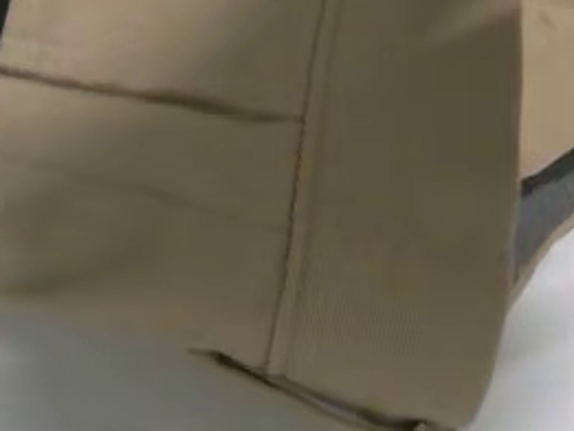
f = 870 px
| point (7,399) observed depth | 0.164 meters |
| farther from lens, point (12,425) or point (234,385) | Point (234,385) |
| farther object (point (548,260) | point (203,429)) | Point (548,260) |
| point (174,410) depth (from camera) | 0.179 meters |
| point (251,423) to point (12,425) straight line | 0.048 meters |
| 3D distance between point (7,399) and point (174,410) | 0.032 meters |
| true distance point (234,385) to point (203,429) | 0.014 meters |
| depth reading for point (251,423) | 0.186 meters |
